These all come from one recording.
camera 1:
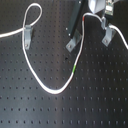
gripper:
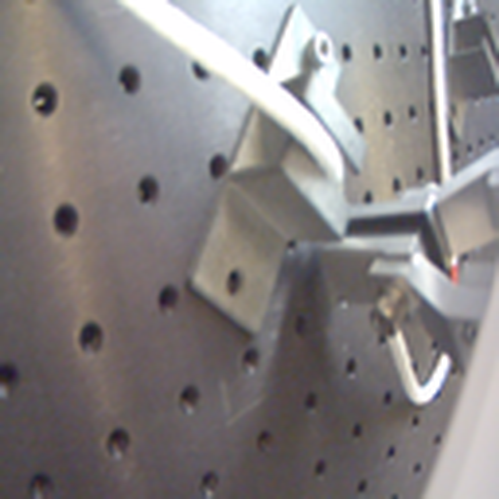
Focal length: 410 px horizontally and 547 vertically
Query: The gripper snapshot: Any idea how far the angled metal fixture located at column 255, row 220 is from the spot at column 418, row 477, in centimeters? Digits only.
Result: 16.5
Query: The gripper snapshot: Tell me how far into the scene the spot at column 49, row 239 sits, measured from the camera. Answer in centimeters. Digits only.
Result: 9.6
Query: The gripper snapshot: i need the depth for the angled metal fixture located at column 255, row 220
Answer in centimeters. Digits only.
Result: 13.2
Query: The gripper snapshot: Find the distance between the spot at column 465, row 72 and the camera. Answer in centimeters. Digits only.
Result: 22.3
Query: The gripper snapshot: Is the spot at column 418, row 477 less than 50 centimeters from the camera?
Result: yes
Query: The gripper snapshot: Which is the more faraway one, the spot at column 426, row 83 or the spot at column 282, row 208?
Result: spot at column 426, row 83
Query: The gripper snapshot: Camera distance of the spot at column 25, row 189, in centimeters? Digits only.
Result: 9.1
